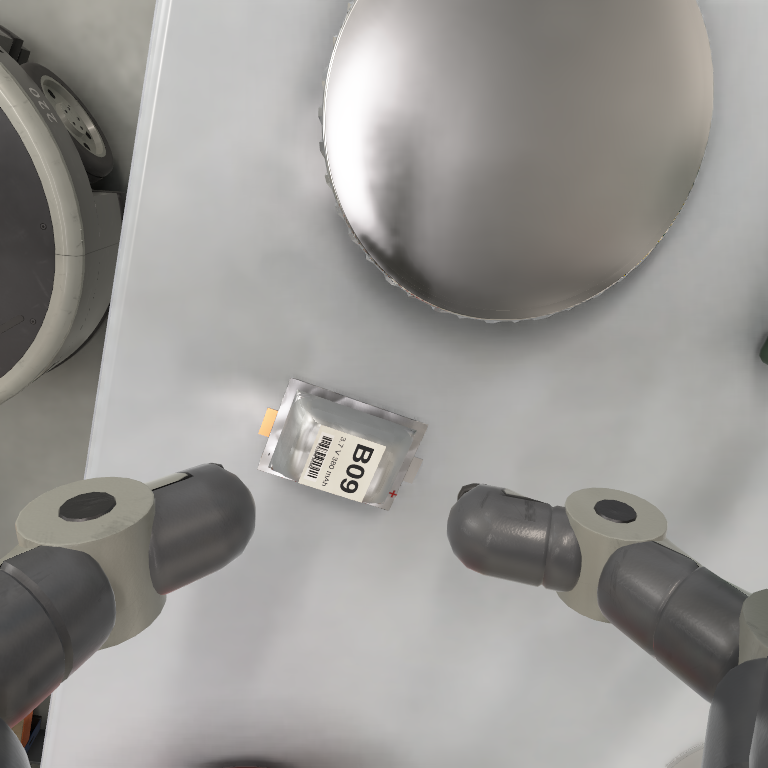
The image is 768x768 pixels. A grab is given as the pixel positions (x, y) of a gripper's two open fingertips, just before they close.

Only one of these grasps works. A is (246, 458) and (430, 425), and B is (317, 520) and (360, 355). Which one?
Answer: B

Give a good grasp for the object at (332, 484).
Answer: [[317, 505], [369, 380]]

